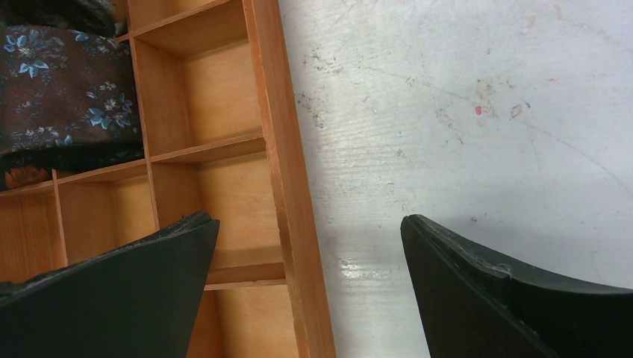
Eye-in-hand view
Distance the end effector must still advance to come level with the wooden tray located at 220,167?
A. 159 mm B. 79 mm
B
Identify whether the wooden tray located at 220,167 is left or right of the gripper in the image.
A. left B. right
A
